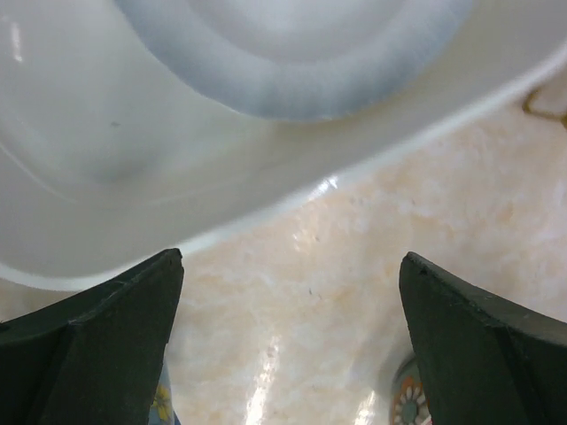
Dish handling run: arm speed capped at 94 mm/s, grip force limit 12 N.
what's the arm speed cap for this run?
The arm speed is capped at 94 mm/s.

What's the distance between the tub wall @ (83,133) and the white dish @ (305,80)? No need to be exact. Reply in plain English.
Taking depth into account, the tub wall @ (83,133) and the white dish @ (305,80) are 14 centimeters apart.

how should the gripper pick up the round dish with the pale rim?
Gently, by the rim

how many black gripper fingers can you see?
There are two black gripper fingers.

Tell me whether pixel (132,298) is closer to the camera than pixel (154,101).
yes

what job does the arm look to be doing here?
It looks like it's moving dishes into or out of a white tub.

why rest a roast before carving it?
So it keeps its juices

